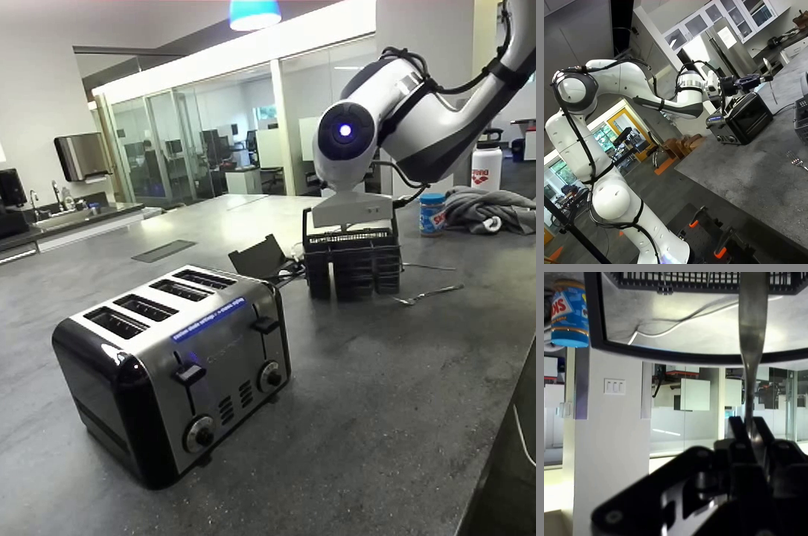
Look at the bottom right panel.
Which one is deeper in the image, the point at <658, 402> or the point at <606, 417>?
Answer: The point at <658, 402> is further away.
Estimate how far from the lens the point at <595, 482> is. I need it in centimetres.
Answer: Approximately 208 centimetres.
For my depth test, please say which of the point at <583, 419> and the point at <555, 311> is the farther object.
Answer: The point at <583, 419> is further away.
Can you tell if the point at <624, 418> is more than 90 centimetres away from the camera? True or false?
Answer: true
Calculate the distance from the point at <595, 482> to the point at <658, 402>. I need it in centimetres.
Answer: They're about 322 centimetres apart.
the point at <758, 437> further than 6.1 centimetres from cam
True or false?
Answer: true
